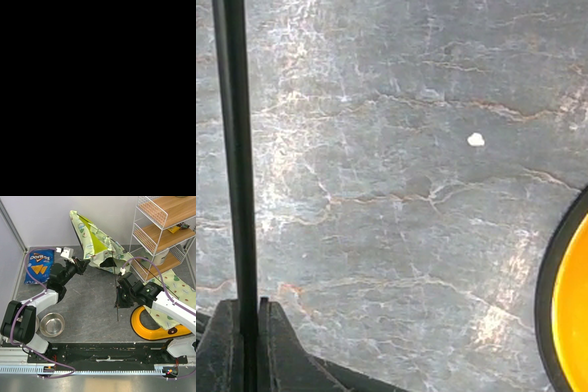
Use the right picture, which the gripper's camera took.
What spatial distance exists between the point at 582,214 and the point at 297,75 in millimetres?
150

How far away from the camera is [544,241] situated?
0.298 m

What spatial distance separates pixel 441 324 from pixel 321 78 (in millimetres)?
146

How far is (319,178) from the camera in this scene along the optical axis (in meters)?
0.307

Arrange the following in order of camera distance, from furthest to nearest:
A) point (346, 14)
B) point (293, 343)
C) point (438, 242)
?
point (438, 242) → point (346, 14) → point (293, 343)

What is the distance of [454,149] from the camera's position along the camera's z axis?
29.1 centimetres

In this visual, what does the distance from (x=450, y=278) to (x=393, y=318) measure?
0.132 feet

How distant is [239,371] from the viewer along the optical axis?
0.092 m

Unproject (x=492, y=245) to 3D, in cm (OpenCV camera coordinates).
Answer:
(4.8, 2.5, 30.2)

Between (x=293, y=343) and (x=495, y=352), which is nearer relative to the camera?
(x=293, y=343)

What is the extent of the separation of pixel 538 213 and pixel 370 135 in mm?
88

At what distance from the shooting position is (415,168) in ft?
0.973

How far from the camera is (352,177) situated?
0.303m

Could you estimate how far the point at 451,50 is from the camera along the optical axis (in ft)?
0.911

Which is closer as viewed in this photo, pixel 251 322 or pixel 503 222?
pixel 251 322

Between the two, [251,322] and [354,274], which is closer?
[251,322]

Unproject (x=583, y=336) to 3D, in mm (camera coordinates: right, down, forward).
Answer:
(87, 66, 288)

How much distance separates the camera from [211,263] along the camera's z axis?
333 mm

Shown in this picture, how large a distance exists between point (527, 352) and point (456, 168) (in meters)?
0.106

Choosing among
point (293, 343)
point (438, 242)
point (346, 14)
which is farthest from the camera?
point (438, 242)

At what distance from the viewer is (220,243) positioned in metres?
0.328

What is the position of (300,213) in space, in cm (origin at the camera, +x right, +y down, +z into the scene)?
(-5.1, 1.0, 31.4)

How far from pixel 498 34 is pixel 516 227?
0.091m
